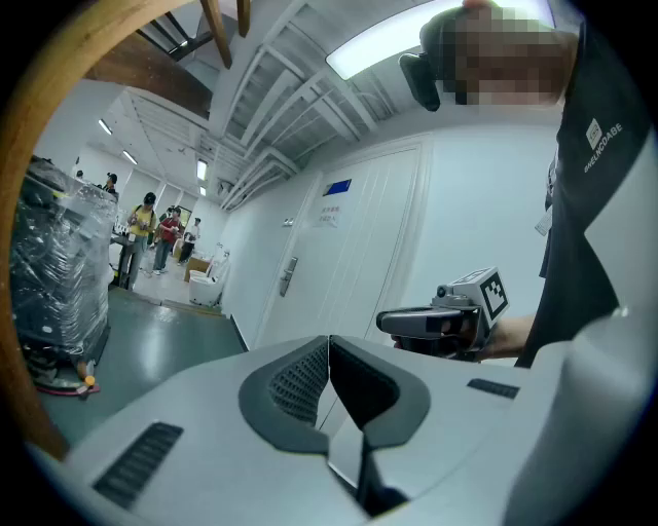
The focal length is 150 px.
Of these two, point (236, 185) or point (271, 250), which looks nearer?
point (271, 250)

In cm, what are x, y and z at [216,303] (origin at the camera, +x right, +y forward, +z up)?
(-220.2, 260.2, -80.8)

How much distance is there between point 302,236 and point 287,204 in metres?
0.66

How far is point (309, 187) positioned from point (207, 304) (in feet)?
9.33

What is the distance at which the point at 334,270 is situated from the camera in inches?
37.38

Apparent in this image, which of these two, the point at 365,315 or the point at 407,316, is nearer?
the point at 407,316

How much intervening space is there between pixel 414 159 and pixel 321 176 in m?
0.91

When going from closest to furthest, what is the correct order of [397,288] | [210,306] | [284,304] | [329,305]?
[397,288] < [329,305] < [284,304] < [210,306]

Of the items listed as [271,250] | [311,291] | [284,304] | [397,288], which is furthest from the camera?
[271,250]

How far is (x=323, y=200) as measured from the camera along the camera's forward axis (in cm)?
126.8

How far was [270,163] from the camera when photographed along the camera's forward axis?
5.851ft

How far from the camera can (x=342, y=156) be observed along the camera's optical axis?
124.7cm

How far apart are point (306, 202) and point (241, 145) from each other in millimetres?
1486

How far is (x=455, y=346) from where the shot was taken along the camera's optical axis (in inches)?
6.36

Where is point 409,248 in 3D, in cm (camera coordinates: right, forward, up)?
(37.2, 67.4, 6.6)

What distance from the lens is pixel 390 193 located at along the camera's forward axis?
2.728 feet

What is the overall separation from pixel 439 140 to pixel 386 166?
386mm

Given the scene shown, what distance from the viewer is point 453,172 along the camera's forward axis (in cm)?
59.8

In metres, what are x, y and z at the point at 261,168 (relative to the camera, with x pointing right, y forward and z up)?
(-1.015, 2.027, 1.405)

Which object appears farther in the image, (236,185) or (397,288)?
(236,185)

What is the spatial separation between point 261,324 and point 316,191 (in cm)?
135.6

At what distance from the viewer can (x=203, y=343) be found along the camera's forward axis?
1326mm

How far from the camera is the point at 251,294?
1677mm
